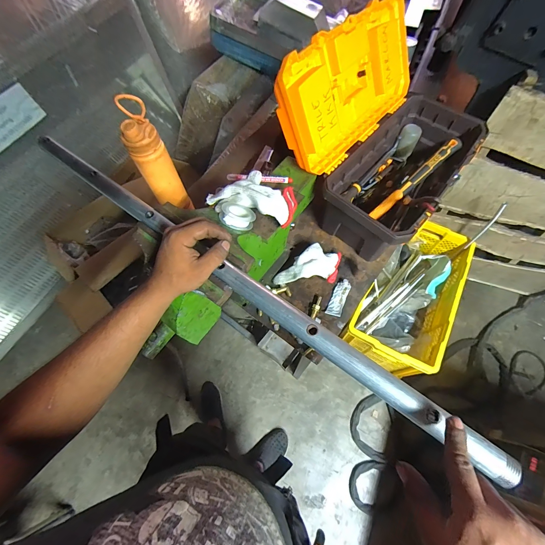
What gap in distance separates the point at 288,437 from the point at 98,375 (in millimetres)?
1053

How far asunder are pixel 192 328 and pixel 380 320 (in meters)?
0.963

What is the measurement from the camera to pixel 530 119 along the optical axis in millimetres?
859

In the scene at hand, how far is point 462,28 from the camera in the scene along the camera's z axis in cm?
81.3

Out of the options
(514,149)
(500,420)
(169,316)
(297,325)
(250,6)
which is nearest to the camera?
(297,325)

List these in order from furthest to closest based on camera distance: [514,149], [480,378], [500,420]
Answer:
[480,378] > [500,420] > [514,149]

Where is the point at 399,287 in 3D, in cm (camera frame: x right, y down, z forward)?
(58.0, 6.8, 123.8)

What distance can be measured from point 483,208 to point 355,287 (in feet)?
2.907

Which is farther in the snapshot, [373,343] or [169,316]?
[373,343]

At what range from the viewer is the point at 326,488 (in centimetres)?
108.7

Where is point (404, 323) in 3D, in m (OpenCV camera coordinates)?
(0.590, 0.227, 1.206)

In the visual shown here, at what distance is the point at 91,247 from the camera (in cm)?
138.4

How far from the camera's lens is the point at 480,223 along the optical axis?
115.8 centimetres

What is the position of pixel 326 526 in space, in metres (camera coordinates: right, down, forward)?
(0.208, 0.971, 1.035)

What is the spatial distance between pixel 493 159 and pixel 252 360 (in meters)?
1.258

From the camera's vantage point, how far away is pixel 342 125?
0.608m

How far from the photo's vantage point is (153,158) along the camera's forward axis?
55.8 centimetres

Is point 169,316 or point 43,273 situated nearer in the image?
point 169,316

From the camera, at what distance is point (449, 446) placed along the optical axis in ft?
0.861

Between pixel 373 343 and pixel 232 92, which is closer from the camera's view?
pixel 373 343

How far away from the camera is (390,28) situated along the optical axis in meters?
0.603

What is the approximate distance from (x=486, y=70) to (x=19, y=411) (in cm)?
138.2

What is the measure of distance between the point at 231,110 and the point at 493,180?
3.757 ft
